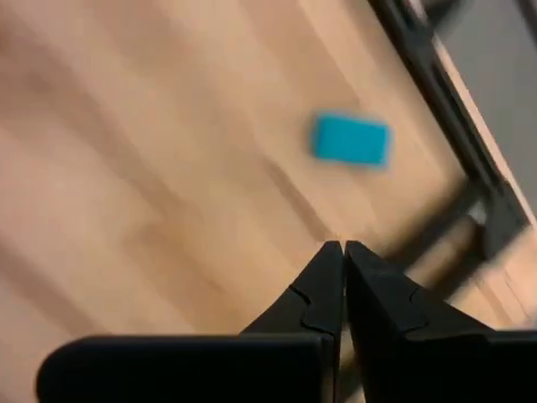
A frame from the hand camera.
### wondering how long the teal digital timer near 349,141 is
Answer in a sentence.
I'd guess 7.0 centimeters.

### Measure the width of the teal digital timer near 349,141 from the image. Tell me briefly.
3.9 centimeters wide.

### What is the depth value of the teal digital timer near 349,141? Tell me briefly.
29.8 centimeters from the camera.

